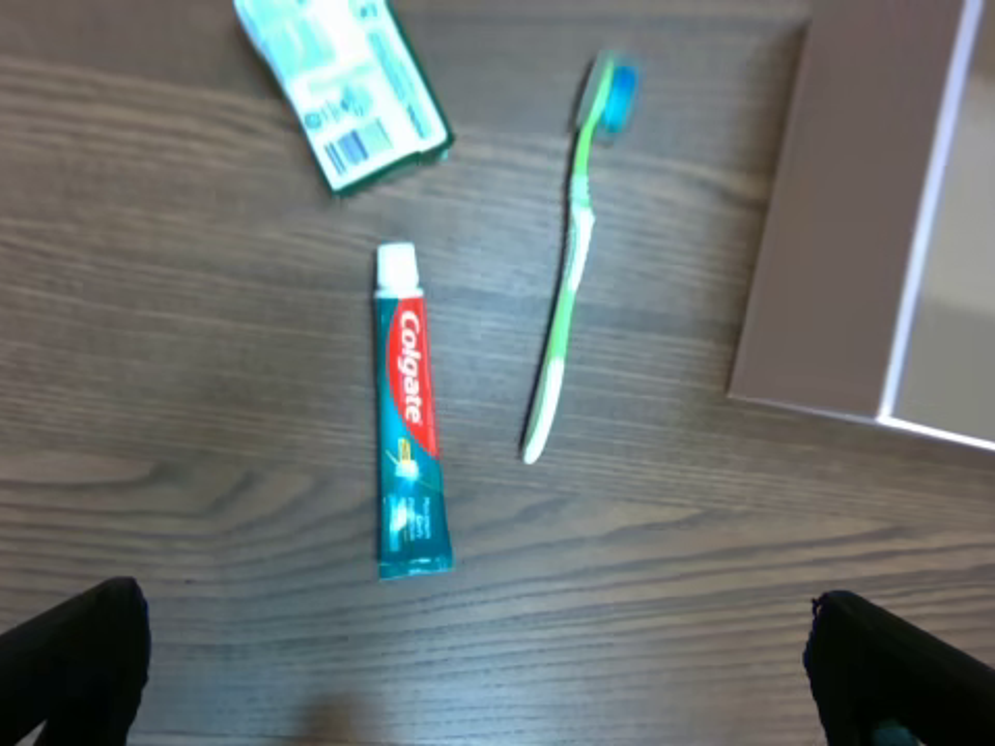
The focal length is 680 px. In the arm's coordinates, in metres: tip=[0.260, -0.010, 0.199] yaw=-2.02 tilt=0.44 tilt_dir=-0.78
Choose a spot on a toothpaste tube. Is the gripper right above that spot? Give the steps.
Toothpaste tube: pixel (405, 415)
Going straight down, the gripper lands at: (412, 434)
Offset right in the picture ≈ -0.004 m
Offset up in the picture ≈ 0.008 m
Picture right, in the arm's axes = (cos(yaw), sin(yaw)) = (cos(-2.02), sin(-2.02)) = (-0.434, -0.901)
Picture up, in the arm's axes = (-sin(yaw), cos(yaw)) = (0.901, -0.434)
Move = offset right × picture right + offset up × picture up = -0.004 × (-0.434, -0.901) + 0.008 × (0.901, -0.434) = (0.009, 0.000) m
New position = tip + move = (0.260, -0.010) + (0.009, 0.000) = (0.269, -0.010) m
Length of the move = √(0.009² + 0.000²) = 0.009 m
Lined up (within 0.02 m)? 0.009 < 0.02, so yes
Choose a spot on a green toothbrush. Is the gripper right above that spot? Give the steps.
Green toothbrush: pixel (569, 262)
Going straight down, the gripper lands at: (412, 434)
Offset right in the picture ≈ 0.071 m
Offset up in the picture ≈ 0.076 m
Picture right, in the arm's axes = (cos(yaw), sin(yaw)) = (cos(-2.02), sin(-2.02)) = (-0.434, -0.901)
Picture up, in the arm's axes = (-sin(yaw), cos(yaw)) = (0.901, -0.434)
Move = offset right × picture right + offset up × picture up = 0.071 × (-0.434, -0.901) + 0.076 × (0.901, -0.434) = (0.038, -0.097) m
New position = tip + move = (0.260, -0.010) + (0.038, -0.097) = (0.298, -0.107) m
Length of the move = √(0.038² + (-0.097)²) = 0.104 m
Lined up (within 0.02 m)? 0.104 ≥ 0.02, so no
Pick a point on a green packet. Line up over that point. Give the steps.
Green packet: pixel (343, 83)
Going straight down, the gripper lands at: (412, 434)
Offset right in the picture ≈ -0.029 m
Offset up in the picture ≈ 0.143 m
Picture right, in the arm's axes = (cos(yaw), sin(yaw)) = (cos(-2.02), sin(-2.02)) = (-0.434, -0.901)
Picture up, in the arm's axes = (-sin(yaw), cos(yaw)) = (0.901, -0.434)
Move = offset right × picture right + offset up × picture up = -0.029 × (-0.434, -0.901) + 0.143 × (0.901, -0.434) = (0.141, -0.036) m
New position = tip + move = (0.260, -0.010) + (0.141, -0.036) = (0.401, -0.046) m
Length of the move = √(0.141² + (-0.036)²) = 0.146 m
Lined up to begin with (within 0.02 m)? 0.146 ≥ 0.02, so no
